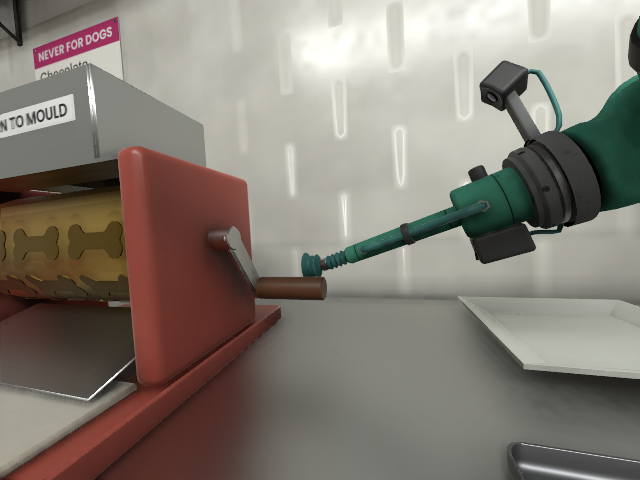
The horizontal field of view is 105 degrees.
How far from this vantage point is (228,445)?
0.151 metres

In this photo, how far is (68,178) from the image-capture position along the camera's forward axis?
234 millimetres

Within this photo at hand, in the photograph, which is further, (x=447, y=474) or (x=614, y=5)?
(x=614, y=5)

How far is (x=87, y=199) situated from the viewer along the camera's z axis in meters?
0.219

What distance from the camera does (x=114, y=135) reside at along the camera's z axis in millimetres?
201

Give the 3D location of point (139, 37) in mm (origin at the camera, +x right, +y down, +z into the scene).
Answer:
(-407, -456, 554)

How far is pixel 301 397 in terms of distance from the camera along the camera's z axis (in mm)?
191

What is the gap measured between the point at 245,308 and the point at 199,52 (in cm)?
55.2

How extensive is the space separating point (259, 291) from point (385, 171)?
0.301 metres

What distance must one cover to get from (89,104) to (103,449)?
0.766 ft

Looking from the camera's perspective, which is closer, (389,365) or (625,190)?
(625,190)

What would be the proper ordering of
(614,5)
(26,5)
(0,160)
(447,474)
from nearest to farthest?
1. (447,474)
2. (0,160)
3. (614,5)
4. (26,5)

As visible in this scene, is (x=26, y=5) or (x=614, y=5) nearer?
(x=614, y=5)

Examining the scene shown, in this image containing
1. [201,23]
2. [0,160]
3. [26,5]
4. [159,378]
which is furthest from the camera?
[26,5]

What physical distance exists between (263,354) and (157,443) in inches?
4.49

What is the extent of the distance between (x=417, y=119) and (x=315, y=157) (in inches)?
7.27

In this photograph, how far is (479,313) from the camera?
0.959ft

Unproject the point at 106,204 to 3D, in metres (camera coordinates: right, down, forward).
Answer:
(-0.178, -0.030, 0.205)

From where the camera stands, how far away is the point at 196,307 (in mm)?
210

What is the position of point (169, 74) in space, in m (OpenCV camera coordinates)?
(-0.329, -0.362, 0.538)

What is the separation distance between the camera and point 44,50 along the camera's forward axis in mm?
633

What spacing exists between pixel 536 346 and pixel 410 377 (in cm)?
12.6

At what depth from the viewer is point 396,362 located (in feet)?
0.762
